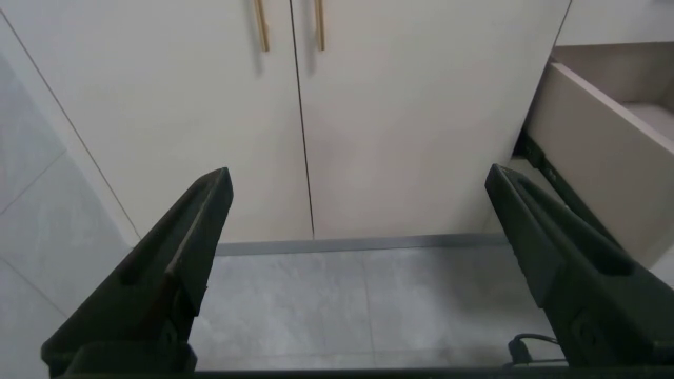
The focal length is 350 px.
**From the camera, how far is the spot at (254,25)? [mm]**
About 506 millimetres.

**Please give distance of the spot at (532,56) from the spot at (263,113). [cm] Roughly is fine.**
About 46 centimetres.

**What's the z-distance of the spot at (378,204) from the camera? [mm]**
About 788 millimetres.

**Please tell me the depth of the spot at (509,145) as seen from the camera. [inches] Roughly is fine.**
About 27 inches.

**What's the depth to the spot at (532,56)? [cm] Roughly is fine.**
About 57 centimetres.

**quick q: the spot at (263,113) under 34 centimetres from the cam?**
No.

